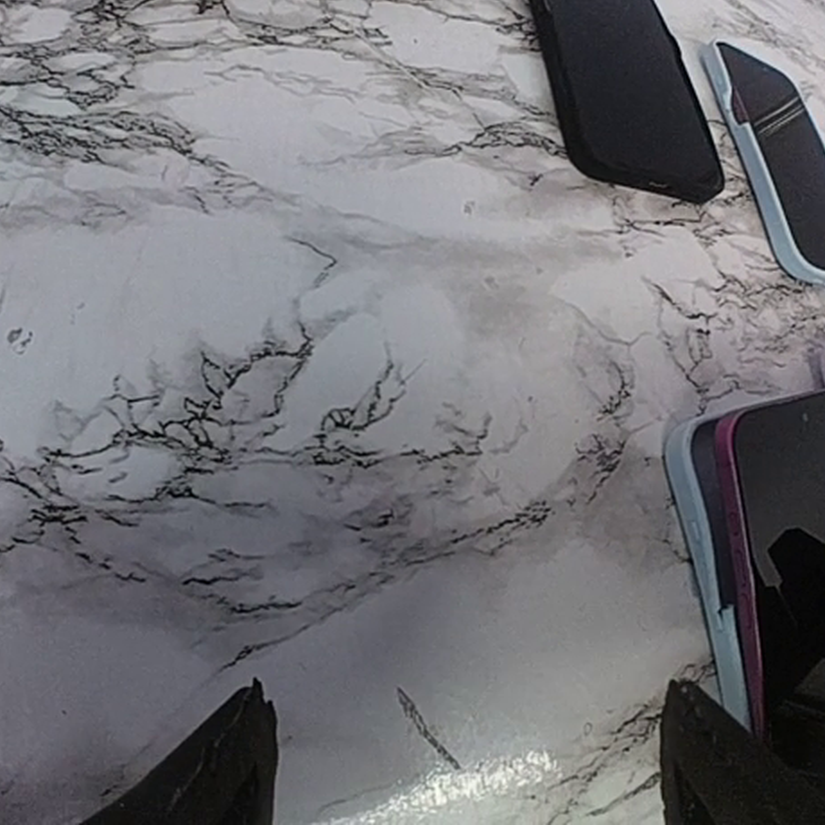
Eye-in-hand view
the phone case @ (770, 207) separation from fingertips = 26 centimeters
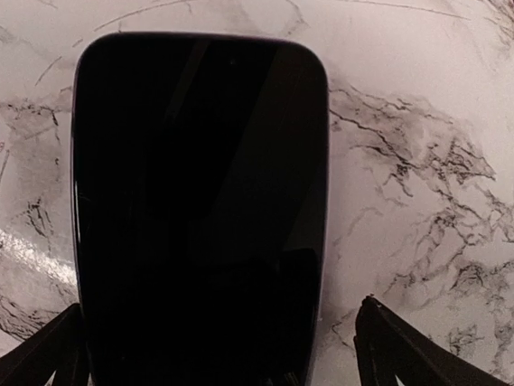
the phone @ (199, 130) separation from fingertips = 6 centimeters
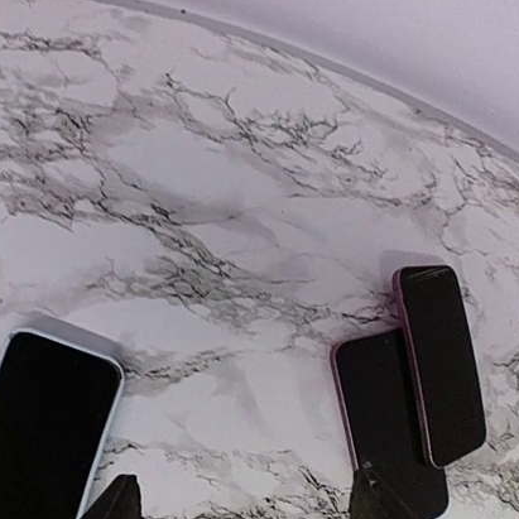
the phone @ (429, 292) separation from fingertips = 25 centimeters
